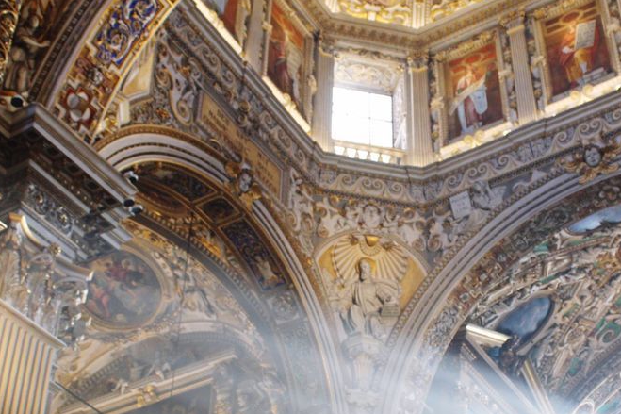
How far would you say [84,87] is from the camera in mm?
9698

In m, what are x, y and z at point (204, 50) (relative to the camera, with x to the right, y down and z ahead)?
(-1.16, -1.74, 12.69)

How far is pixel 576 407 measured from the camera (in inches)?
678

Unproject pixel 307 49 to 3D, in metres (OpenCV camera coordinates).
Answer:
(-0.03, -2.13, 15.29)

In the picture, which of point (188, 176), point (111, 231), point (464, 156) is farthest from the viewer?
point (464, 156)

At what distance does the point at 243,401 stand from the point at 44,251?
7.35m

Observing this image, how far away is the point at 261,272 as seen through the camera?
43.9ft

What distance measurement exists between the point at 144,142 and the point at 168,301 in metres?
4.44

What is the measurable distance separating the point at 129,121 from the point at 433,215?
4.76m

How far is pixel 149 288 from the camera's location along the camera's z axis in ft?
50.1

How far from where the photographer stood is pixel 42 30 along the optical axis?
374 inches

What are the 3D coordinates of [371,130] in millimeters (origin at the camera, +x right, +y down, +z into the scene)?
(864, -1069, 15665)

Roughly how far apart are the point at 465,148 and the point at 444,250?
5.26 feet

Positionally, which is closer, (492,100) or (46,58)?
(46,58)

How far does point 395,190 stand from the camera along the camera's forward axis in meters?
14.6

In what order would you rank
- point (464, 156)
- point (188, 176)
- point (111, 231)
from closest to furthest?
point (111, 231)
point (188, 176)
point (464, 156)

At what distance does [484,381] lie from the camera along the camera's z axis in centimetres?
1576

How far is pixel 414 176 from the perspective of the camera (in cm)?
1466

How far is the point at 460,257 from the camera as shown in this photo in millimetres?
13943

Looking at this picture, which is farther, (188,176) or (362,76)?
(362,76)

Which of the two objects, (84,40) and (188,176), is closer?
(84,40)

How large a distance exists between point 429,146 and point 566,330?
11.8 feet

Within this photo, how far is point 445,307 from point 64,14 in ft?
20.5
